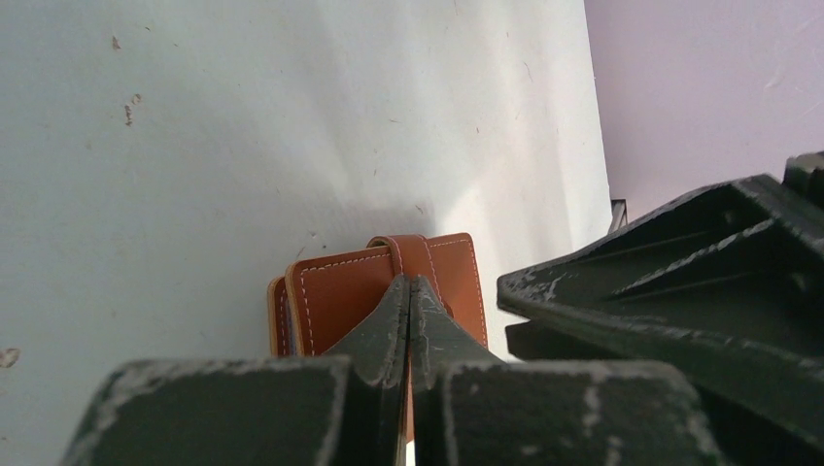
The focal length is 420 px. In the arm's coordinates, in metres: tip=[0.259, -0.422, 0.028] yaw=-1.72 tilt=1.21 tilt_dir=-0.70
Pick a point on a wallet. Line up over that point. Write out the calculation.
Wallet: pixel (325, 296)
Where the gripper would land: (363, 281)
Offset right in the picture ≈ -0.035 m
Offset up in the picture ≈ -0.001 m
Picture right, in the arm's axes = (cos(yaw), sin(yaw)) = (cos(-1.72), sin(-1.72)) = (-0.149, -0.989)
Picture up, in the arm's axes = (-sin(yaw), cos(yaw)) = (0.989, -0.149)
Move = offset right * picture right + offset up * picture up = -0.035 * (-0.149, -0.989) + (-0.001) * (0.989, -0.149) = (0.004, 0.035) m
New position = tip + move = (0.259, -0.422) + (0.004, 0.035) = (0.263, -0.387) m
Distance to move = sqrt(0.004^2 + 0.035^2) = 0.035 m
Lined up before the move (within 0.02 m)? 0.035 >= 0.02, so no
